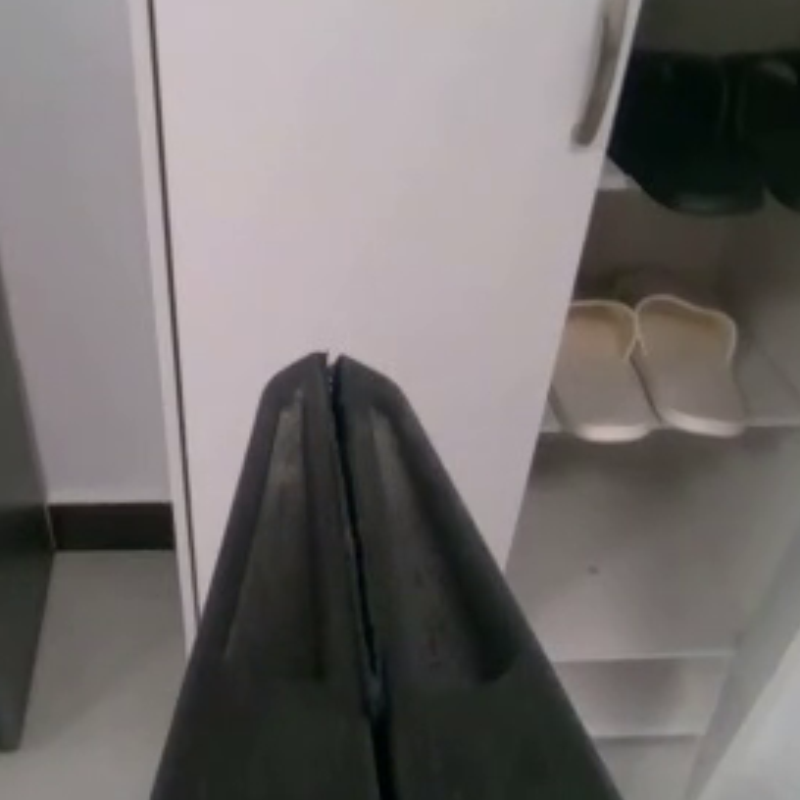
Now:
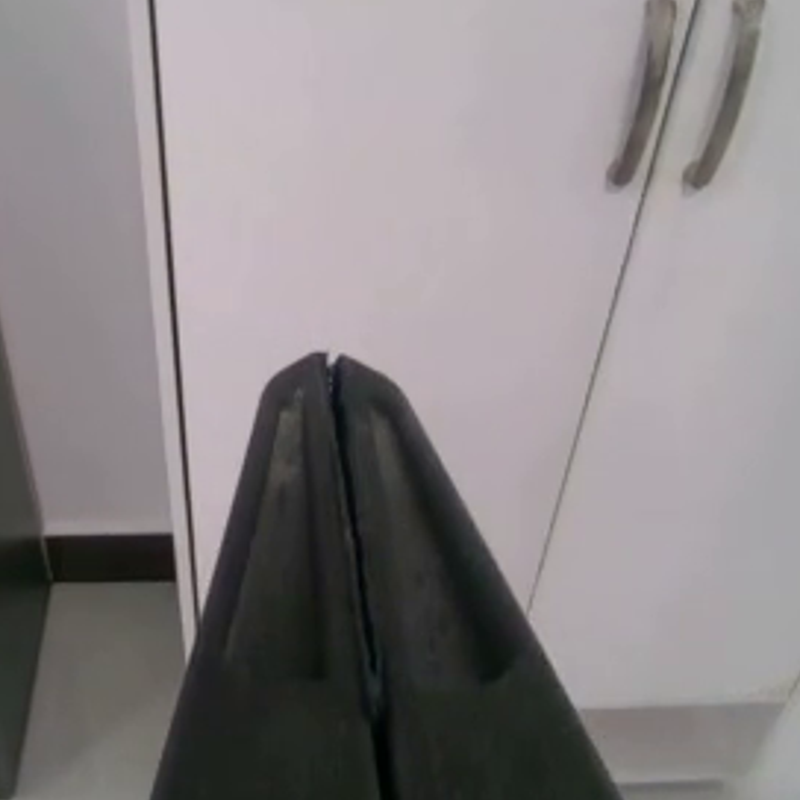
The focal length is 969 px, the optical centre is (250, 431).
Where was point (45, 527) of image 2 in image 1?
[49, 496]
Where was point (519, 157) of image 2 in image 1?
[488, 120]
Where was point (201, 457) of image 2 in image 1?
[195, 411]
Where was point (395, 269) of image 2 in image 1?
[375, 227]
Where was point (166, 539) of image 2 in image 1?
[164, 508]
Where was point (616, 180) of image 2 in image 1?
[579, 141]
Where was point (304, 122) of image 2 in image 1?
[287, 86]
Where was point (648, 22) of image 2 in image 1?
out of view
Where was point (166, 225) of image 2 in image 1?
[160, 185]
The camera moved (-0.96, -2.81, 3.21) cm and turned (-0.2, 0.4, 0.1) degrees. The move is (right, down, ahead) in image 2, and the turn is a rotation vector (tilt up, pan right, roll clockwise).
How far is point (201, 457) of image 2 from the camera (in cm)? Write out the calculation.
Same point in image 1: (195, 411)
Lens distortion: small
With the camera's turn undone = (195, 411) rotated by (0.2, -0.4, -0.1) degrees = (188, 408)
Parallax in y = 408 - 457 = -49 px
Pixels from centre = 408 - 431 = -23 px
Depth = (focal length * move down - pixels from centre * move ahead) / parallax = (969 * (-2.81) - (-23) * 3.21) / (-49) = (-2722.89 - (-73.83)) / (-49) = -2649.06 / (-49) = 54.1 cm
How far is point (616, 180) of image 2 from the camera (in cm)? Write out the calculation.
Same point in image 1: (579, 141)
Lens distortion: small
With the camera's turn undone = (579, 141) rotated by (0.2, -0.4, -0.1) degrees = (571, 137)
Parallax in x = 571 - 616 = -45 px
Pixels from centre = 571 - 250 = 321 px
Depth = (focal length * move right - pixels from centre * move ahead) / parallax = (969 * (-0.96) - 321 * 3.21) / (-45) = (-930.24 - 1030.41) / (-45) = -1960.65 / (-45) = 43.6 cm
